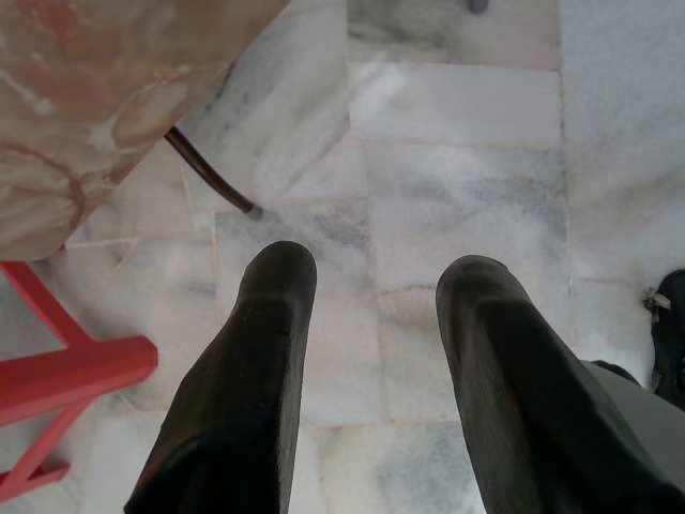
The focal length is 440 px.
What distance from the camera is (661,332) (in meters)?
0.577

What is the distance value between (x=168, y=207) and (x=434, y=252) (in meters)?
0.459

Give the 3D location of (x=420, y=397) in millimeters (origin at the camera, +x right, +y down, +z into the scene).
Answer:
(116, 207, 650)

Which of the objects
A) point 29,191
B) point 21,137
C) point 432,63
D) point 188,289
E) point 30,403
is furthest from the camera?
point 188,289

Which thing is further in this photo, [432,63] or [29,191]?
[432,63]

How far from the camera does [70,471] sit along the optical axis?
798 millimetres

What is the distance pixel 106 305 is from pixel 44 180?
1.315ft

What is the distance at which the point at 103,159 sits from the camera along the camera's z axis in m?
0.467

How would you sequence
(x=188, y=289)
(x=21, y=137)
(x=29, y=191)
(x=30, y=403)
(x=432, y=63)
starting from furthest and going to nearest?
1. (x=188, y=289)
2. (x=432, y=63)
3. (x=30, y=403)
4. (x=29, y=191)
5. (x=21, y=137)

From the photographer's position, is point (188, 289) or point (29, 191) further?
point (188, 289)

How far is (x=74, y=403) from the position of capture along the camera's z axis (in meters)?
0.645

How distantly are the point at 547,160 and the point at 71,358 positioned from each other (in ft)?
2.465

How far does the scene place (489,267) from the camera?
0.097 metres

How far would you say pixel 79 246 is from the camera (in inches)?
31.42

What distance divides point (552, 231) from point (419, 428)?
1.150 ft

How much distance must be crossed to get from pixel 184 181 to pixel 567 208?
0.611 m

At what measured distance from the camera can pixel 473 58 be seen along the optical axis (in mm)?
642

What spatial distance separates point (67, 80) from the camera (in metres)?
0.374

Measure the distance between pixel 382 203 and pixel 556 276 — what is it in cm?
27.2

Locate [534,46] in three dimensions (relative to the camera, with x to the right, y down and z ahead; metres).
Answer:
(0.280, -0.312, 0.624)

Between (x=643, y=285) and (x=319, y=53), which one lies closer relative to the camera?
(x=643, y=285)

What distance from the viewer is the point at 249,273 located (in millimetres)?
96

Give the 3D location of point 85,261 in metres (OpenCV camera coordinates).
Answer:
(-0.476, 0.003, 0.795)
